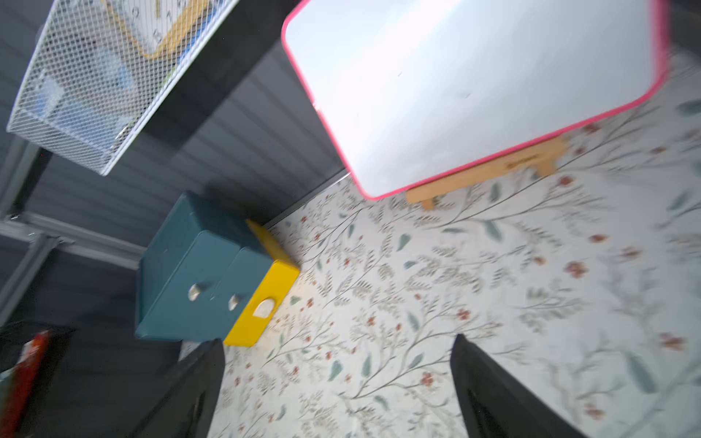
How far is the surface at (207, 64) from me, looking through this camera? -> That's 40.4 centimeters.
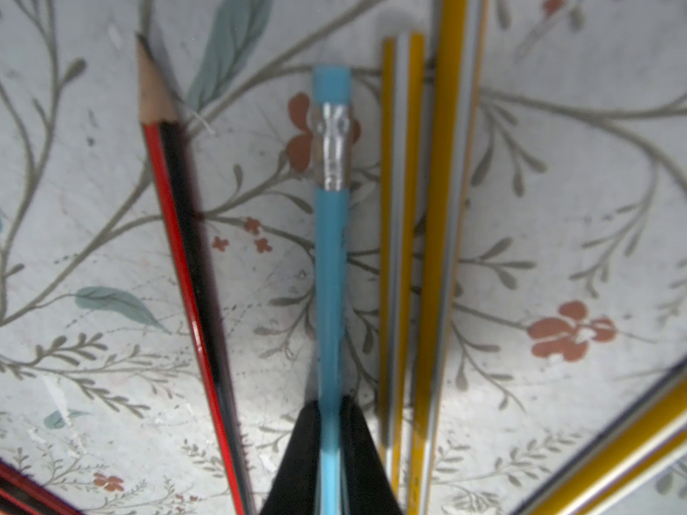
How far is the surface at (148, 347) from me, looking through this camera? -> That's 9.0 centimeters.
